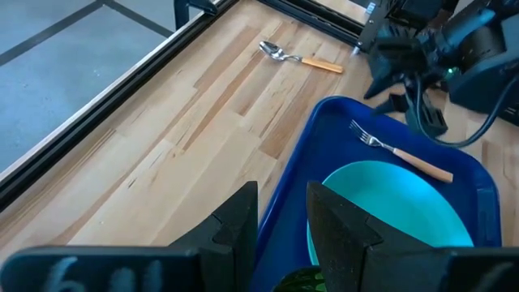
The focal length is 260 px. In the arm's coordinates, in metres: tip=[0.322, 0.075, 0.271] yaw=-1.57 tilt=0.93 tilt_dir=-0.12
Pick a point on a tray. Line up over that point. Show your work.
Tray: pixel (328, 147)
Where the gripper would land: (235, 277)
Offset right in the image ≈ 0.157 m
Offset up in the image ≈ 0.217 m
Image right, in the arm's axes = (cos(yaw), sin(yaw)) = (cos(-1.57), sin(-1.57)) = (0.001, -1.000)
Image up, in the arm's axes = (-sin(yaw), cos(yaw)) = (1.000, 0.001)
Move = offset right · image right + offset up · image up = 0.157 · (0.001, -1.000) + 0.217 · (1.000, 0.001) = (0.217, -0.157) m
Target = tip + move = (0.322, 0.075) + (0.217, -0.157) = (0.539, -0.082) m
Distance to move = √(0.217² + (-0.157)²) = 0.268 m
Lined up before moving (within 0.02 m)? 0.268 ≥ 0.02, so no
